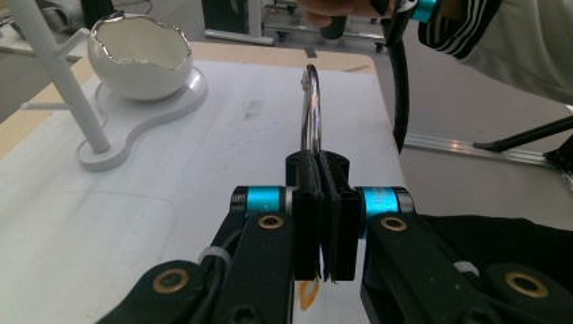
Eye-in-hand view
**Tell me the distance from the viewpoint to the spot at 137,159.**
about 37.6 centimetres

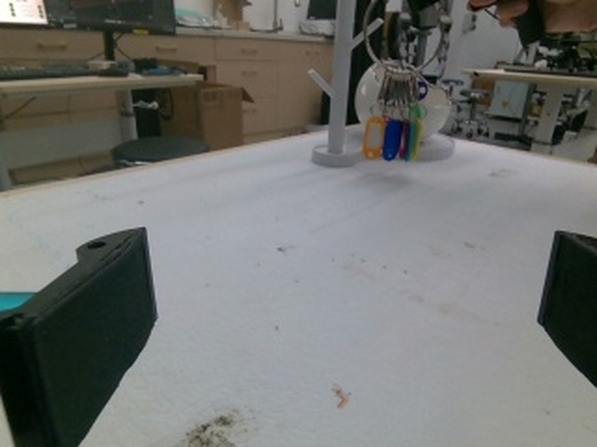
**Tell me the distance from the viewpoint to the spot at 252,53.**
about 288.2 centimetres

